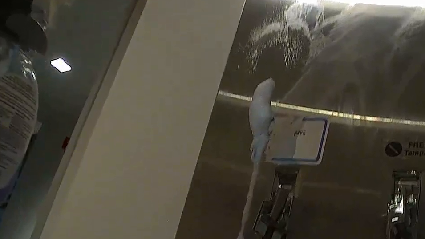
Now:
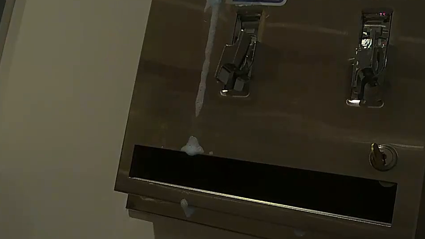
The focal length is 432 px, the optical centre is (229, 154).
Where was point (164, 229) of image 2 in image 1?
out of view
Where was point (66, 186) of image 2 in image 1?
out of view
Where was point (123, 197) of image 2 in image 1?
out of view
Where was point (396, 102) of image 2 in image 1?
out of view
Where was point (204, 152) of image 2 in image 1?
out of view
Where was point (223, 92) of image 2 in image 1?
out of view
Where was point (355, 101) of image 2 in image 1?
out of view
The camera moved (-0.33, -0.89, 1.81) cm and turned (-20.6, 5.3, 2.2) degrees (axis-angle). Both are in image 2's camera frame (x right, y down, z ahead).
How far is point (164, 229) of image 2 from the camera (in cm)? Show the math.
Same point in image 1: out of view, so can't triangulate
Depth by eye ≈ 49.4 cm
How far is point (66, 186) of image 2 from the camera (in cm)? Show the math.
Same point in image 1: out of view, so can't triangulate
Depth by eye ≈ 56.7 cm
